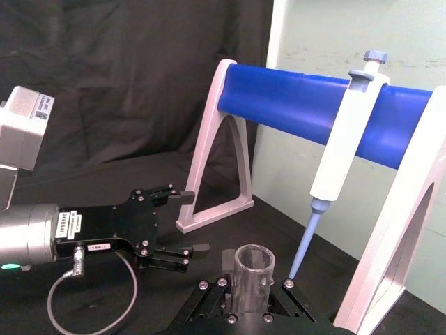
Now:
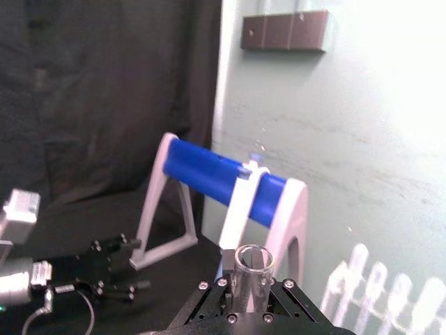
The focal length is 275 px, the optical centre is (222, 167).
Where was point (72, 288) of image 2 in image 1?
[108, 247]
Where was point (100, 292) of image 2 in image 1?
[145, 254]
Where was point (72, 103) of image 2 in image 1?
[106, 40]
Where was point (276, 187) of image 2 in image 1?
[410, 103]
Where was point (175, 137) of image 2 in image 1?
[234, 63]
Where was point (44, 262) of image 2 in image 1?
[74, 212]
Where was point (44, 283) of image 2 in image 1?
[71, 237]
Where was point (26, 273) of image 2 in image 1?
[48, 222]
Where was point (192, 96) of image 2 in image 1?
[242, 38]
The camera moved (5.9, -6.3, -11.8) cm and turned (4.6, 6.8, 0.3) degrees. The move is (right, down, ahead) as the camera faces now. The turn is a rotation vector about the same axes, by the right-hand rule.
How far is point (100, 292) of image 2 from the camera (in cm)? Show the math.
In image 1: (145, 254)
Lens distortion: small
Without the rotation = (145, 254) rotated by (-4.6, -6.8, -0.3) degrees = (106, 284)
Shift in y = 284 − 292 = -8 px, too small to triangulate
Depth ≈ 37.0 cm
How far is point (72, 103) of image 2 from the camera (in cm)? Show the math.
In image 1: (106, 40)
Lens distortion: small
Without the rotation = (106, 40) rotated by (-4.6, -6.8, -0.3) degrees = (70, 60)
Shift in y = 60 − 103 = -43 px
Pixels from centre = 60 − 167 = -107 px
Depth = (focal length × move down − pixels from centre × move ahead) / shift = (275 × (-6.3) − (-107) × (-11.8)) / (-43) = (-1732.5 − 1262.6) / (-43) = -2995.1 / (-43) = 69.7 cm
